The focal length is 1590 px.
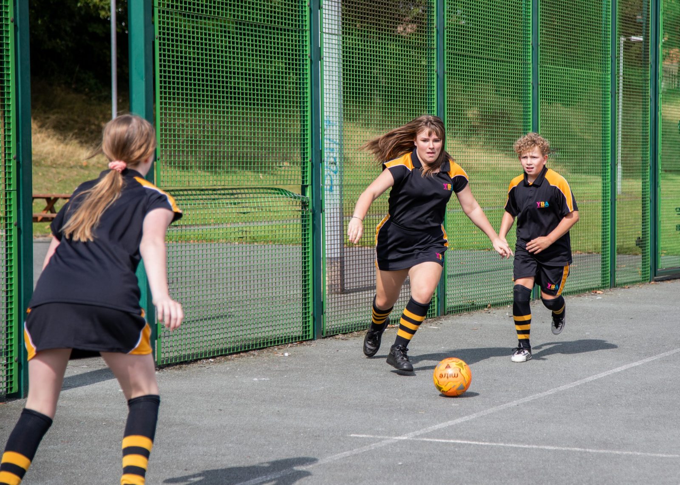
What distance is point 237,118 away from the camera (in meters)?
12.7

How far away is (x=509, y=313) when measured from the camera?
694 inches

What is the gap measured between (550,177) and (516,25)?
19.5 ft

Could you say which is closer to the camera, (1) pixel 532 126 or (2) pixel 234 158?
(2) pixel 234 158

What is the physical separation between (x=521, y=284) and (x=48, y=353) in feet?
24.2

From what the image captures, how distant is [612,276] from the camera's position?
70.0ft

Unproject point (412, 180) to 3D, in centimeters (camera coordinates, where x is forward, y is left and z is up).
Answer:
(1195, -54, 47)

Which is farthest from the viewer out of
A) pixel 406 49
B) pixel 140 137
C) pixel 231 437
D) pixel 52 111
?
pixel 52 111

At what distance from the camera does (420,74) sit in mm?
16464

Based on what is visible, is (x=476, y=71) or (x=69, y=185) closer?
(x=476, y=71)

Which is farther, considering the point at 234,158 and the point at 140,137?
the point at 234,158

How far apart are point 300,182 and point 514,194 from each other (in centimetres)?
192

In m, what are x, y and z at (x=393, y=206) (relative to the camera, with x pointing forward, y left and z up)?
(12.10, -0.41, 0.27)

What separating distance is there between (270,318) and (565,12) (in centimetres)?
798

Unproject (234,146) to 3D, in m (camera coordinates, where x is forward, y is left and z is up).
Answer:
(12.75, 0.84, 0.77)

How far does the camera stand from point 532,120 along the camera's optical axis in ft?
62.6

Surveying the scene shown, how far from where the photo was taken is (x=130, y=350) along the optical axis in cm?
612

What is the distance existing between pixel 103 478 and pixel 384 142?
5504mm

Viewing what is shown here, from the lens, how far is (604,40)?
21116mm

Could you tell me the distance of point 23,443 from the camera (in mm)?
6057

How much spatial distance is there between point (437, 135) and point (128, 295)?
237 inches

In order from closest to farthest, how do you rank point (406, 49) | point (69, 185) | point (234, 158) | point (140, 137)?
1. point (140, 137)
2. point (234, 158)
3. point (406, 49)
4. point (69, 185)

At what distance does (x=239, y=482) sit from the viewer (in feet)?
24.3
